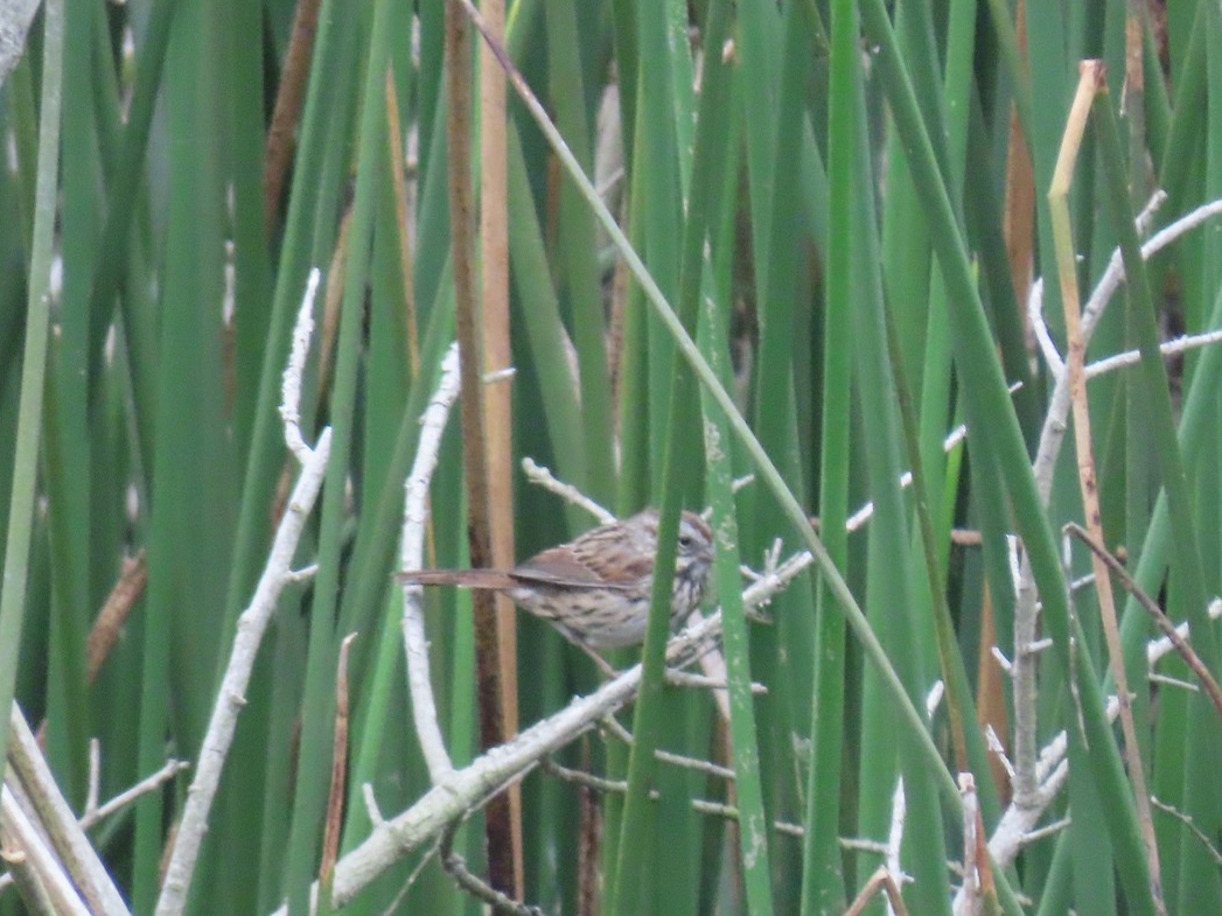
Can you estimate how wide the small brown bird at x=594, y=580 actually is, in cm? About 5.3 centimeters.
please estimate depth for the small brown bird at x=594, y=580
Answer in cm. Estimated at 118.8 centimeters.
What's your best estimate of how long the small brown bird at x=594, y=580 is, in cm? I'd say 14.0 centimeters.
